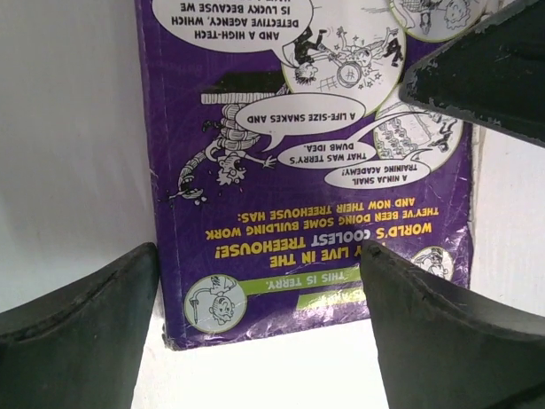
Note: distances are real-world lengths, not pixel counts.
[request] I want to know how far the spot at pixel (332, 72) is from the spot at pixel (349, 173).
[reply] 0.037 m
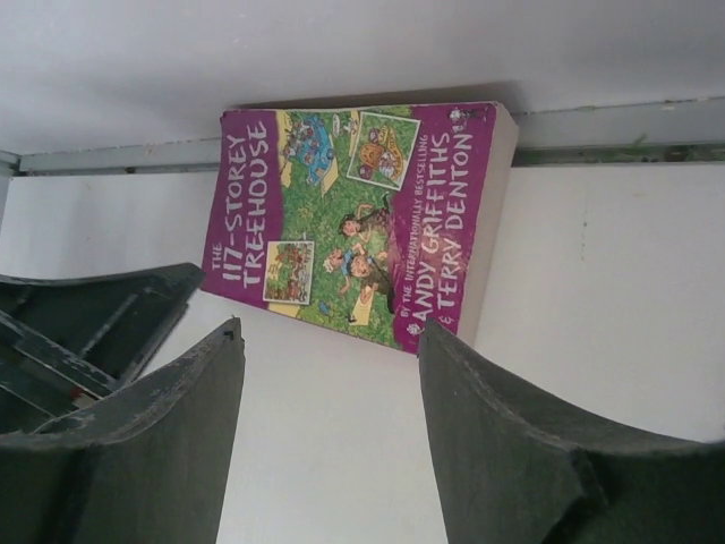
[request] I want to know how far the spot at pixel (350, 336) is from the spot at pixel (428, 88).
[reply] 0.148 m
